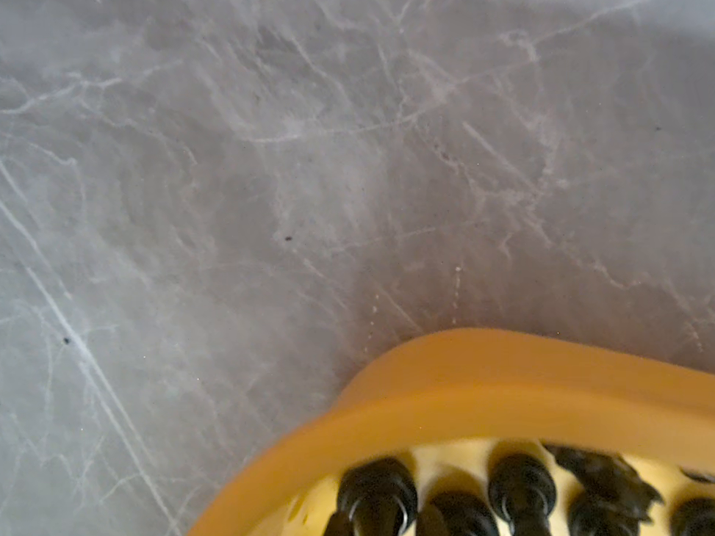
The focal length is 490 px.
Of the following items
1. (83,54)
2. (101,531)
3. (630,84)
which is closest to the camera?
(630,84)

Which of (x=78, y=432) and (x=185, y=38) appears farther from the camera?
(x=78, y=432)

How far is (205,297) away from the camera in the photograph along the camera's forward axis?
0.432ft

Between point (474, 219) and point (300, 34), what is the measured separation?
58mm

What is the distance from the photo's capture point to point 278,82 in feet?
0.390

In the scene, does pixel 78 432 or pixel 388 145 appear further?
pixel 78 432

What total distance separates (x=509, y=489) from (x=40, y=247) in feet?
0.438

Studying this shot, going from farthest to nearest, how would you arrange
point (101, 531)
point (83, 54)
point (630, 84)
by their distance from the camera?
1. point (101, 531)
2. point (83, 54)
3. point (630, 84)

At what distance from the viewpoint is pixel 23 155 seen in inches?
5.31

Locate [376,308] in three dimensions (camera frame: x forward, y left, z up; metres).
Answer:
(0.123, -0.005, -0.009)

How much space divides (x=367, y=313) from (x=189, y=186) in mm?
54

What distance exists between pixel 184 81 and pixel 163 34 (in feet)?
0.038

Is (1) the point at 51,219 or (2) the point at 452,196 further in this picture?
(1) the point at 51,219

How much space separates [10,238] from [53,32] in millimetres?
52

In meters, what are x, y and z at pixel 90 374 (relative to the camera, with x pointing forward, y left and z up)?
(0.142, 0.073, -0.027)

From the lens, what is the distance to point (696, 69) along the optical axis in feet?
0.332

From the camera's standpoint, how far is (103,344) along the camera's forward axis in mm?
140

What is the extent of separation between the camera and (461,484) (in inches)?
4.83

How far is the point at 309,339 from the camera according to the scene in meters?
0.128

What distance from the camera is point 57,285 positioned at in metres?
0.139

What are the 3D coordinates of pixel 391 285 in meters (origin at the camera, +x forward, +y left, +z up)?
(0.122, -0.009, -0.004)

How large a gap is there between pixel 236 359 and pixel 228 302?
0.047 feet

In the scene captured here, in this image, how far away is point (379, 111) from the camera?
0.379 ft
